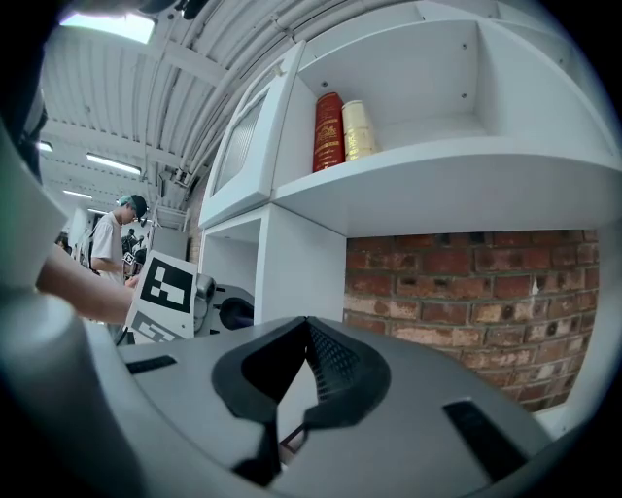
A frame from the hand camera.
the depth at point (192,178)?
About 208.9 cm.

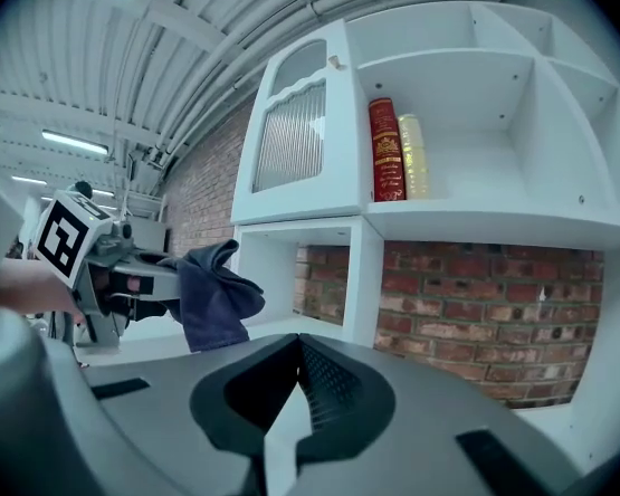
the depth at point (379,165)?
About 28.4 cm.

